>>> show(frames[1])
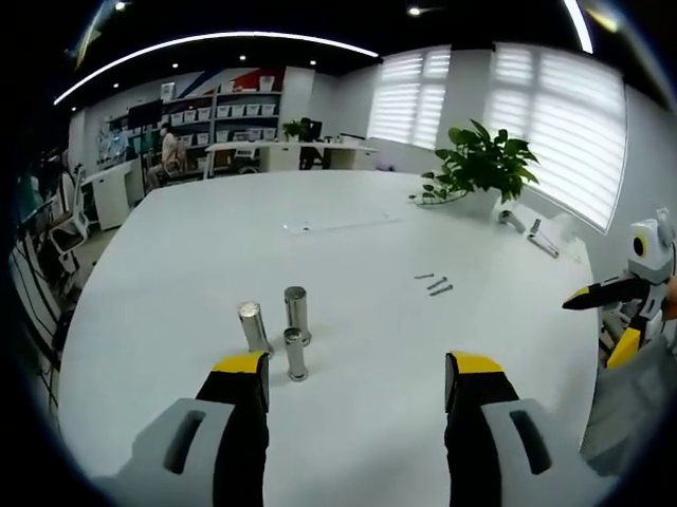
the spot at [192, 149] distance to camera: 3.26 metres.
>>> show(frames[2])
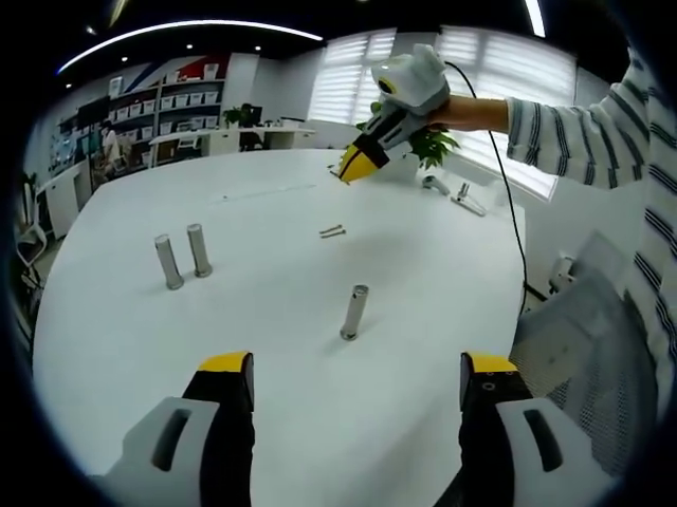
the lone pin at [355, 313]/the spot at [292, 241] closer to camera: The lone pin at [355, 313].
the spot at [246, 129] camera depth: 2.43 metres.
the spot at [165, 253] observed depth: 0.18 metres.
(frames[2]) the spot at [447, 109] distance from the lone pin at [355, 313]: 0.25 metres.
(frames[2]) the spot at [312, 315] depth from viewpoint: 0.23 metres.
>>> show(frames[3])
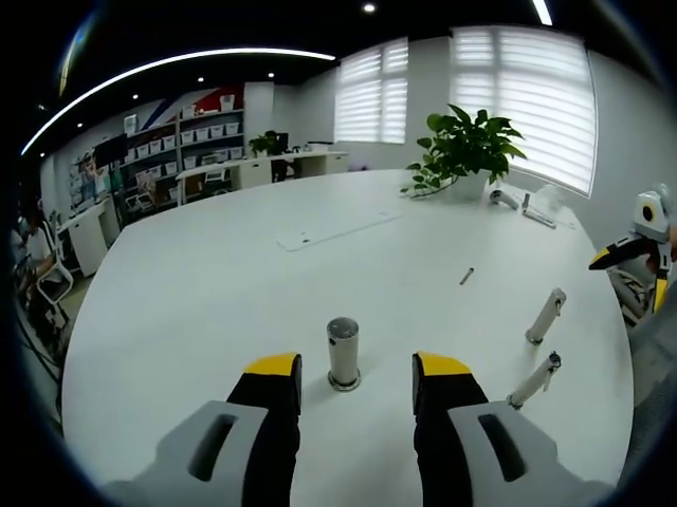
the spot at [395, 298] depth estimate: 0.26 metres.
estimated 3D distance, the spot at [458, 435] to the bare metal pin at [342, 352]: 0.10 metres.
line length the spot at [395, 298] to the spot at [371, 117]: 3.51 metres.
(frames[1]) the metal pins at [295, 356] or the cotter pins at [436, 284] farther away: The cotter pins.
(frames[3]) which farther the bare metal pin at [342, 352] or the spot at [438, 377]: The bare metal pin at [342, 352].
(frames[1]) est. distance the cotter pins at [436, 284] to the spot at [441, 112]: 2.98 metres.
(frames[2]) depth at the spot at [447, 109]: 0.21 metres.
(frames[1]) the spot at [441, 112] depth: 2.33 metres.
